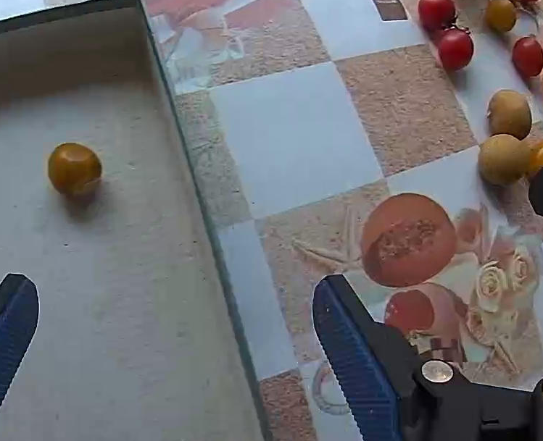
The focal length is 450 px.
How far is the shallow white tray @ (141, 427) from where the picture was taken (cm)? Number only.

15.6

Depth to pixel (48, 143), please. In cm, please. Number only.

17.1

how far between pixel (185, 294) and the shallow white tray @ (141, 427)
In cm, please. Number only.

5.7

